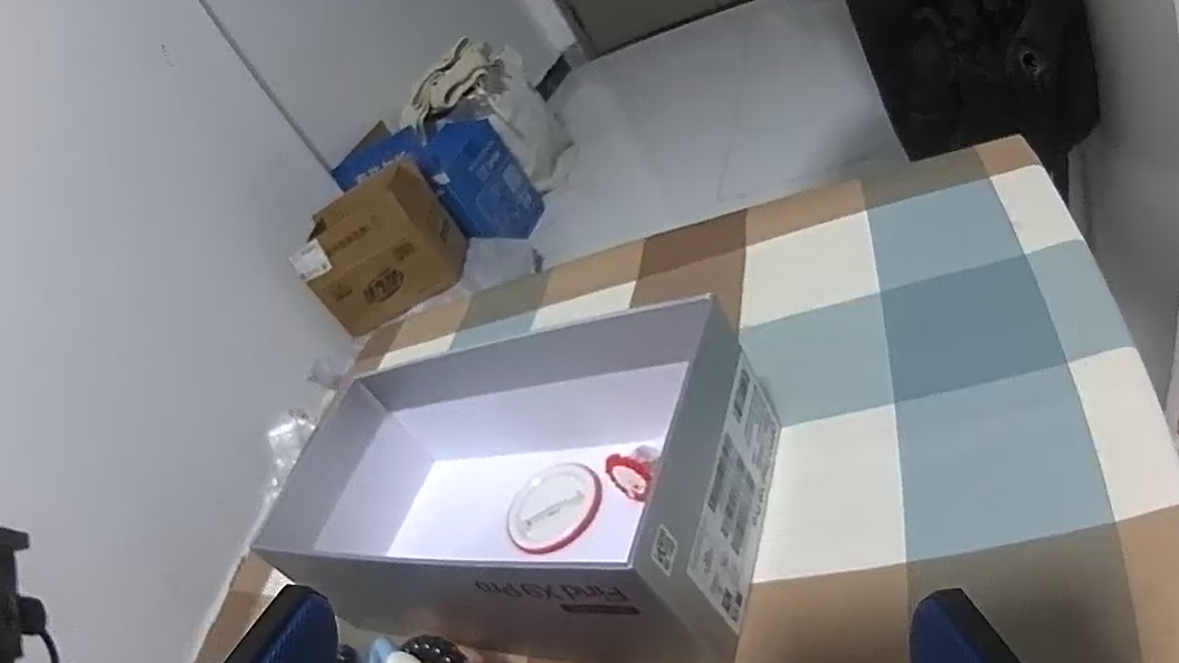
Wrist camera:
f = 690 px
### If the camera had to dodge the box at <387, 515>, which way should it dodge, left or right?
right

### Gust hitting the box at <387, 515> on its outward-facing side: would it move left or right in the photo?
right

